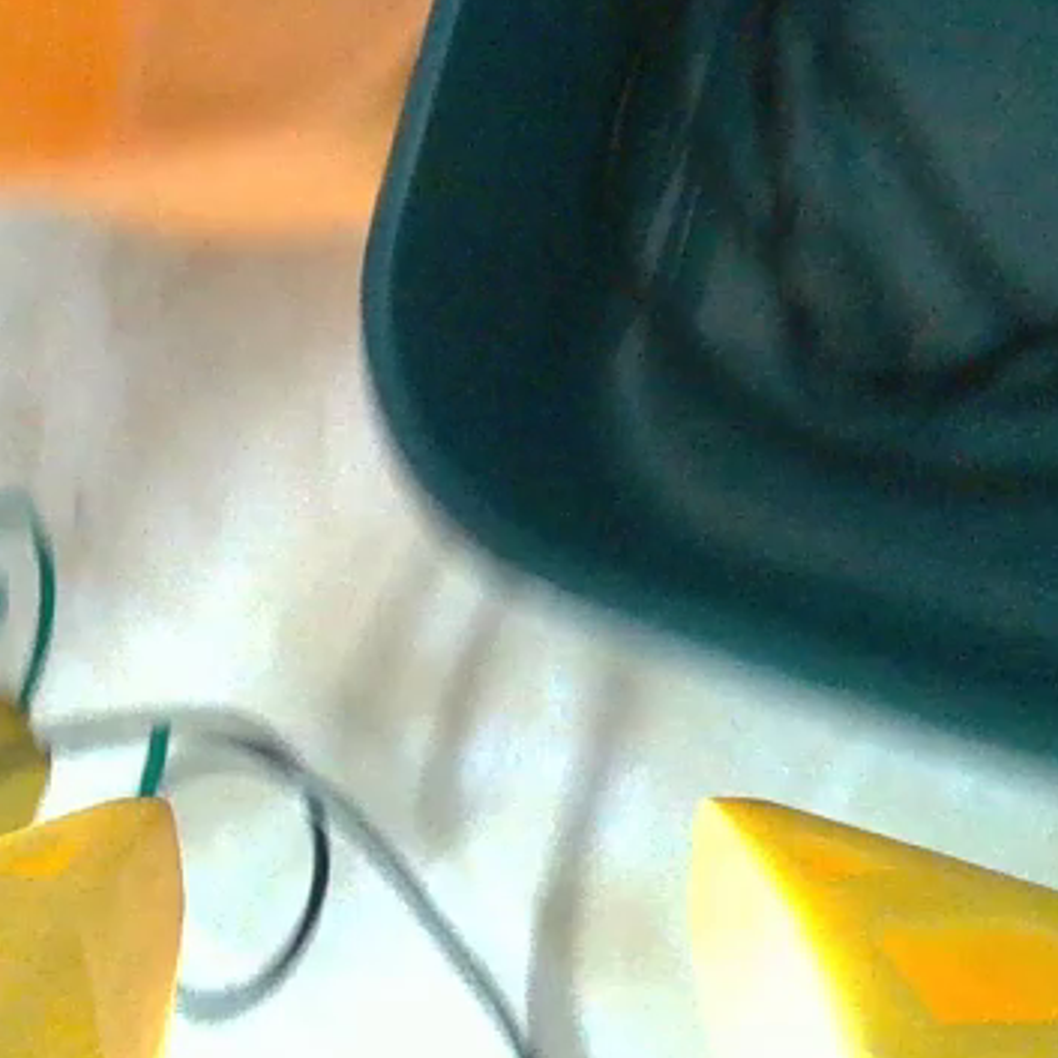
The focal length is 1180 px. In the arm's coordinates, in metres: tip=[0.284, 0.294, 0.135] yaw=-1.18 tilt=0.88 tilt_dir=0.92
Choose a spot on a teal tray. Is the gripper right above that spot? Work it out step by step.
Teal tray: pixel (490, 283)
Going straight down, the gripper lands at: (818, 800)
Gap right in the picture ≈ -0.033 m
Gap up in the picture ≈ 0.081 m
Picture right, in the arm's axes = (cos(yaw), sin(yaw)) = (cos(-1.18), sin(-1.18)) = (0.381, -0.925)
Picture up, in the arm's axes = (-sin(yaw), cos(yaw)) = (0.925, 0.381)
Move = gap right × picture right + gap up × picture up = -0.033 × (0.381, -0.925) + 0.081 × (0.925, 0.381) = (0.062, 0.061) m
New position = tip + move = (0.284, 0.294) + (0.062, 0.061) = (0.346, 0.355) m
Length of the move = √(0.062² + 0.061²) = 0.087 m
Lined up (within 0.02 m)? 0.087 ≥ 0.02, so no
